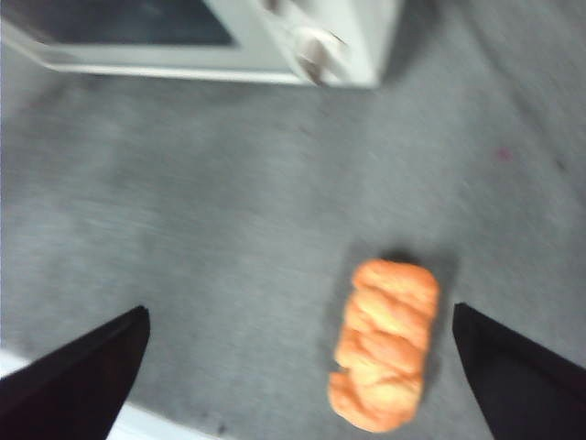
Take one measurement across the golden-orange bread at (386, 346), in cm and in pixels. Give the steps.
Real size ~ 5.4 cm
Edges: (340, 337), (425, 355)
Apparent size = sqrt((425 - 340)**2 + (355 - 337)**2) = 87 px
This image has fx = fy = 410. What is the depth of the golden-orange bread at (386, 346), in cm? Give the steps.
Depth = focal length * real size / apparent size = 410 * 5.4 / 87 = 25.4 cm
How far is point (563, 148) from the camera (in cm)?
28.3
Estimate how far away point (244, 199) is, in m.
0.360
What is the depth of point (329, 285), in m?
0.317
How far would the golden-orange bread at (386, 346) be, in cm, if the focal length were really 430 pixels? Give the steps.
Depth = focal length * real size / apparent size = 430 * 5.4 / 87 = 26.7 cm
